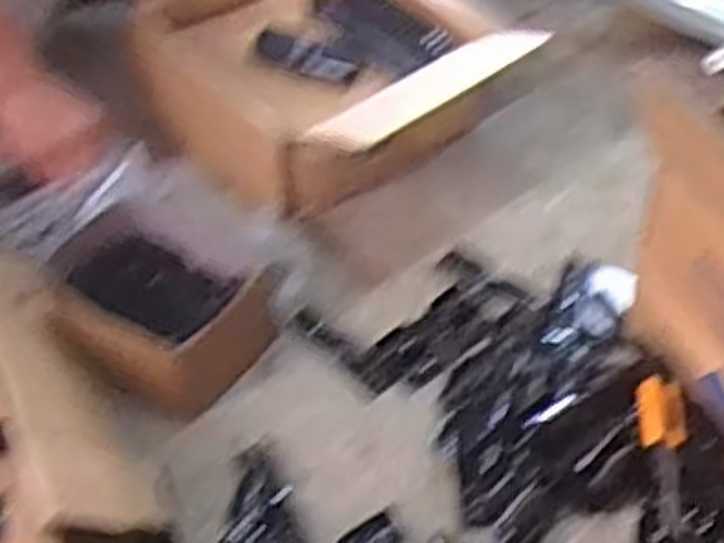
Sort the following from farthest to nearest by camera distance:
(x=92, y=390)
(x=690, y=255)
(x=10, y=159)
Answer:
(x=10, y=159) > (x=92, y=390) > (x=690, y=255)

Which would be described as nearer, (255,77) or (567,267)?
(567,267)

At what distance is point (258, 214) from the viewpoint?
45.87 inches

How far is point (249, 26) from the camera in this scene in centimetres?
127.6

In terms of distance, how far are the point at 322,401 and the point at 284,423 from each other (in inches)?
1.66

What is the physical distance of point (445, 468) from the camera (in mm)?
971

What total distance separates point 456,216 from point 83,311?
39.6 centimetres

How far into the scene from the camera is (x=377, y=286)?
115.4 cm

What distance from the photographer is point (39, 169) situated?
120.6 centimetres

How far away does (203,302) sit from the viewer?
1107 mm

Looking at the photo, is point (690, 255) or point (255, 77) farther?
point (255, 77)

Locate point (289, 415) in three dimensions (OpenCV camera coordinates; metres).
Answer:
(-0.061, 0.135, 1.036)

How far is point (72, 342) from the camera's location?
1.042 meters

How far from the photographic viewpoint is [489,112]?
1.345m

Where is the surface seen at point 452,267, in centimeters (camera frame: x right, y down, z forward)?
(10.4, -0.4, 116.6)

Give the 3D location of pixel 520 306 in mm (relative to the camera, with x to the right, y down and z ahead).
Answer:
(171, 37, 1111)

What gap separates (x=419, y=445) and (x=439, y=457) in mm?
38

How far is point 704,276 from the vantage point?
0.889 m

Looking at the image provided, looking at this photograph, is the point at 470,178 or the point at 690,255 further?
the point at 470,178

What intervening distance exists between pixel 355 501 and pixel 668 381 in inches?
12.11

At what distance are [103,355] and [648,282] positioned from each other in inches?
20.52

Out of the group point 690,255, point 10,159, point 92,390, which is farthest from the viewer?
point 10,159

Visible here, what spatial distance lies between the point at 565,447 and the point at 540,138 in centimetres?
47.5
